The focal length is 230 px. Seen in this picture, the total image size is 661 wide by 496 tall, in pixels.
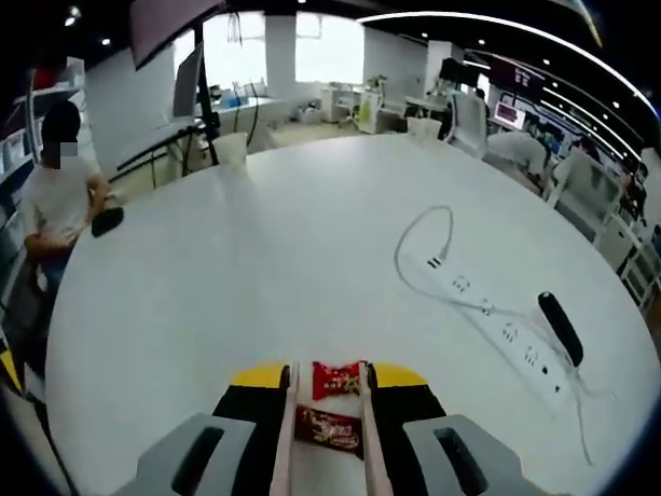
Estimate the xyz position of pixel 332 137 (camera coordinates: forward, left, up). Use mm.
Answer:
(3292, -35, 1734)

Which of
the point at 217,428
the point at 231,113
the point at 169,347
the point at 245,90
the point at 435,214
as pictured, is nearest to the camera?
the point at 217,428

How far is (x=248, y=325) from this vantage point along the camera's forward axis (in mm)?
193

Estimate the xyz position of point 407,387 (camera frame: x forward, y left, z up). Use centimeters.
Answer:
(7.9, -3.2, -5.8)

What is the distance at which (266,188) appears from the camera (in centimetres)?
38.5

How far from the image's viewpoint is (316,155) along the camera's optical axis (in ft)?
1.672

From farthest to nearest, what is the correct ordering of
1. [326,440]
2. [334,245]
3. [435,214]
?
[435,214] → [334,245] → [326,440]

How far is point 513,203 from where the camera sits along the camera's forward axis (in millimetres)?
413

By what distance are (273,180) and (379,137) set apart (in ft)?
1.421

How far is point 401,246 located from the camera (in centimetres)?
27.9

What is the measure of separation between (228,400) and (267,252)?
0.693 ft

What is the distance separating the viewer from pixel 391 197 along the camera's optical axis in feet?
1.209

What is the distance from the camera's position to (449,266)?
254mm

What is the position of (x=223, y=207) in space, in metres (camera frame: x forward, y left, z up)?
(0.341, 0.173, 0.067)

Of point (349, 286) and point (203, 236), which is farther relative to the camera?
point (203, 236)

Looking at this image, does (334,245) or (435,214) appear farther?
(435,214)

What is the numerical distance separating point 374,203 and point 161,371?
358 mm

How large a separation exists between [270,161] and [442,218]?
1.259ft

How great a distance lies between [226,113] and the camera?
1.530m

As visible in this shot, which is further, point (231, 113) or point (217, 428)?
point (231, 113)

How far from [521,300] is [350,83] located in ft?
17.434

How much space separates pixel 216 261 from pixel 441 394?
27.5cm

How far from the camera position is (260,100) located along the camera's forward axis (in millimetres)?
1962
